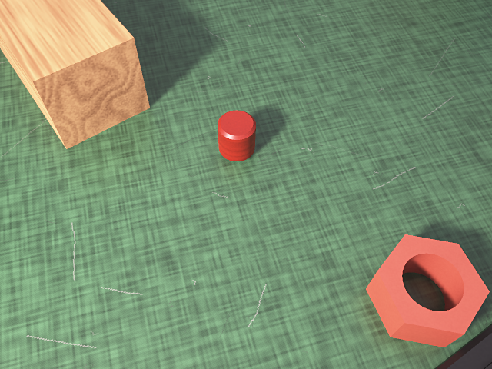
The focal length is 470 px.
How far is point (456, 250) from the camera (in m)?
0.195
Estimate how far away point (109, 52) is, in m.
0.219
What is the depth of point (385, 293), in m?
0.188
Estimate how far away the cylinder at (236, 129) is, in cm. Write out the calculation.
Real size ≈ 2.6 cm
Endpoints: (236, 110), (236, 161)
Apparent size = 161 - 110 = 51 px
Depth = focal length × real size / apparent size = 470 × 2.6 / 51 = 24.0 cm
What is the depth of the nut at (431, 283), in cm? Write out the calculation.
Real size ≈ 4.7 cm
Endpoints: (397, 337), (458, 244)
Apparent size = √((458 - 397)² + (337 - 244)²) = 111 px
Depth = focal length × real size / apparent size = 470 × 4.7 / 111 = 19.9 cm
